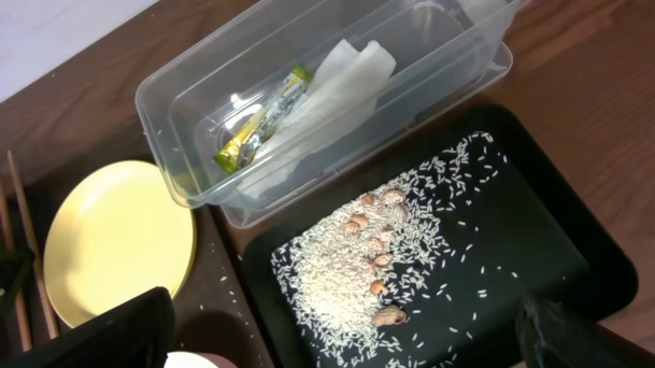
Input: What's the left-right separation from the fingertips to the dark serving tray at (541, 238)?
(A) left 6.7 inches
(B) right 6.7 inches
Output: B
Input: If the gripper were to line up with the yellow plate at (120, 242), would it shift left or right?
(A) right
(B) left
Output: B
Input: How far is it, along the gripper's heading, from the fingertips to the yellow plate at (120, 242)?
(A) 10.0 inches
(B) 6.8 inches
Output: A
Input: How far away does the dark serving tray at (541, 238) sit from the point where this was shot?
(A) 20.2 inches
(B) 6.8 inches
(C) 11.7 inches
(D) 4.0 inches
Output: C
